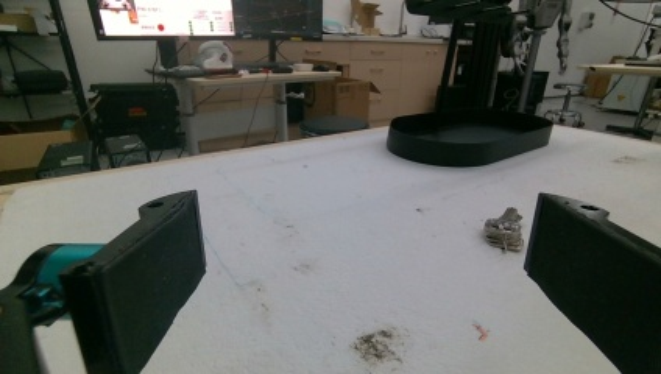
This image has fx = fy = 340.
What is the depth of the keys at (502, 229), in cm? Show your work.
True span ≈ 2.9 cm
Edges: (484, 229), (521, 229)
Span in the image = 521 - 484 = 37 px
Depth = focal length × true span / span in the image = 340 × 2.9 / 37 = 26.6 cm
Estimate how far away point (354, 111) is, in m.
2.427
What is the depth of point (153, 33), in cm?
145.4
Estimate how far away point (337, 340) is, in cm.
16.8
